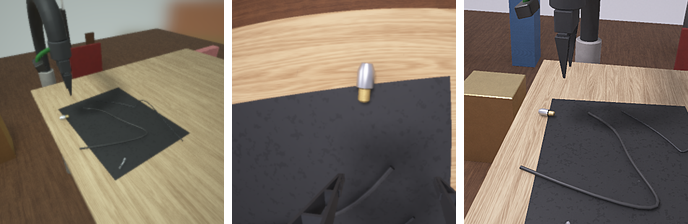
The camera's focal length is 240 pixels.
Seen from the camera, the plug at pixel <365, 81> lies at a depth of 0.206 metres.
The picture puts the surface at <327, 120> at a depth of 0.238 metres.
The distance from the camera to the surface at <238, 66> comes out to 0.232 metres.
The vector from the plug at pixel <365, 81> to the surface at <329, 85> has a length of 0.040 metres.
Of the surface at <317, 16> and the surface at <278, 160>, the one nearer the lens is the surface at <317, 16>.
Weighing the surface at <445, 64> against the surface at <261, 9> for camera distance, the nearer is the surface at <445, 64>.
